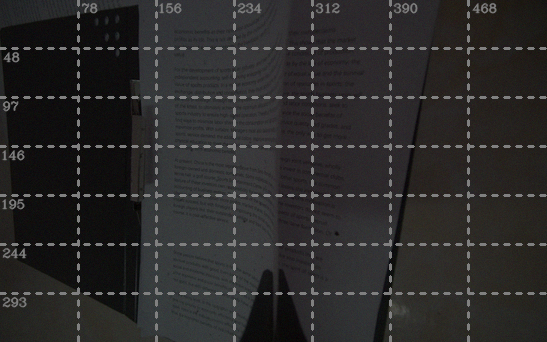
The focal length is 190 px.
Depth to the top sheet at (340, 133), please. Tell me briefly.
It's about 13.3 cm away.
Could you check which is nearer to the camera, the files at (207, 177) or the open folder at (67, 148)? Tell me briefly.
That's the files.
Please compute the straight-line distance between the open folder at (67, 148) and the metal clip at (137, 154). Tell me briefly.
approx 14.9 cm
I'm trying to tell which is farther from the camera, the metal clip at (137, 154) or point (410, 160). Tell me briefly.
The metal clip at (137, 154), by depth.
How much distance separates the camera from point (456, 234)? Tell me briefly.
Roughly 11.7 cm.
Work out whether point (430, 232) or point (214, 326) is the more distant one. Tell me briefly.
The farther one is point (214, 326).
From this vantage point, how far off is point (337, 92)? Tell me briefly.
I'd say 13.2 cm.
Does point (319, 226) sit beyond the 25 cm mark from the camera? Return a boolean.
false
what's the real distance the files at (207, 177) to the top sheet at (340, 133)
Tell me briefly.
My estimate is 11.5 cm.
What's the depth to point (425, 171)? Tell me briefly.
Estimated at 12.0 cm.
